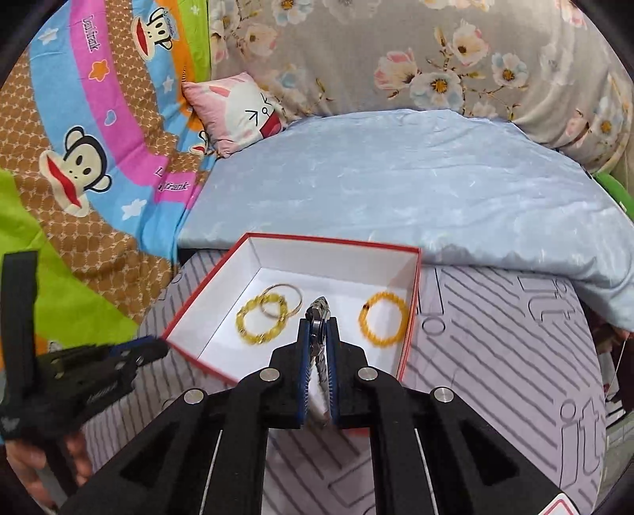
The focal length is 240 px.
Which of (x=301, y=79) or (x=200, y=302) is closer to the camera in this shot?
(x=200, y=302)

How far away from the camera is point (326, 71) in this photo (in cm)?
74.9

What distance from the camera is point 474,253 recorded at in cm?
27.3

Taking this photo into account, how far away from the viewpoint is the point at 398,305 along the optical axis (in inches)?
10.63

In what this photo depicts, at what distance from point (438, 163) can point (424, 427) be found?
55.6 centimetres

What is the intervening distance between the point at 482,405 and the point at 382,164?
48.6 cm

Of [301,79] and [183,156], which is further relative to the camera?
[301,79]

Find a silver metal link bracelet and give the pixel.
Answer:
[319,312]

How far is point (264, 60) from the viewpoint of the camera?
73.6cm

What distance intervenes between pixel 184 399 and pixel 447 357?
0.768 feet

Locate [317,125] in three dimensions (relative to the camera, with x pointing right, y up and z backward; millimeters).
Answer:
(-5, 542, -836)

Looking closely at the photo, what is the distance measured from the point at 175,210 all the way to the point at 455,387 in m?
0.56

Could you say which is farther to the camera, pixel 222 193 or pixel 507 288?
pixel 222 193

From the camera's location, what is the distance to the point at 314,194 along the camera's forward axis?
0.43m

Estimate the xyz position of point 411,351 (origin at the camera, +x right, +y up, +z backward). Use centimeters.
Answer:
(9.5, -8.7, -22.6)

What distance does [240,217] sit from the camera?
0.42m

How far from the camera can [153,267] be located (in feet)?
1.33

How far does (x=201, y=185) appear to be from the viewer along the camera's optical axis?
567 millimetres
